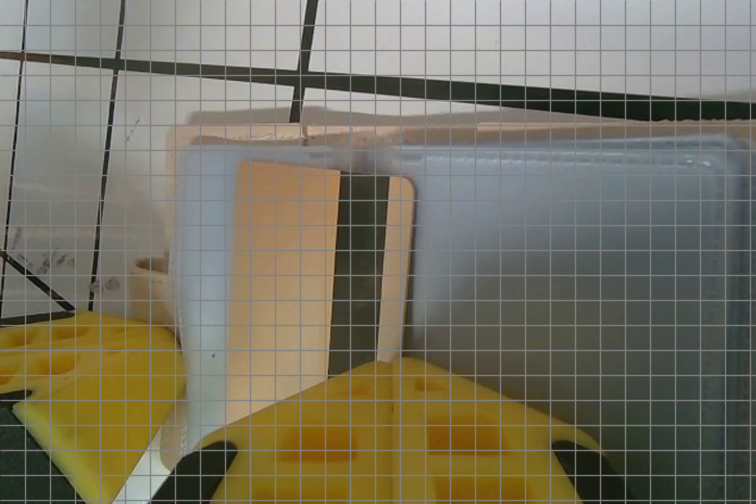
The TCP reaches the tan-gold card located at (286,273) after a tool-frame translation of 2.3 cm left, 0.8 cm up and 2.5 cm forward.
